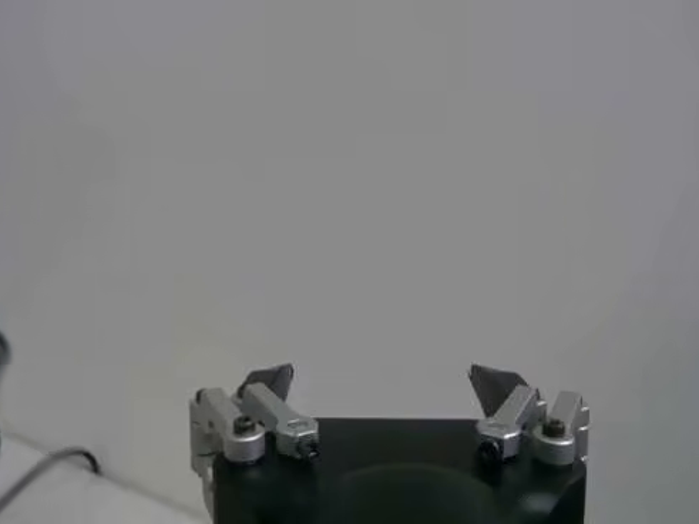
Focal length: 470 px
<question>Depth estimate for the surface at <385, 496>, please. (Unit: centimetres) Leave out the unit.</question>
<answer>12.5</answer>
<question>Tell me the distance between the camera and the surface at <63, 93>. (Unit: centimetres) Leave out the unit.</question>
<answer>57.2</answer>
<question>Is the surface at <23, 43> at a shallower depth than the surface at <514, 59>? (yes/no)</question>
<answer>no</answer>
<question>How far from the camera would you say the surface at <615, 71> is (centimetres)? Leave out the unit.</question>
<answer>36.6</answer>
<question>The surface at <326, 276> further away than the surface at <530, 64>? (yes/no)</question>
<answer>yes</answer>
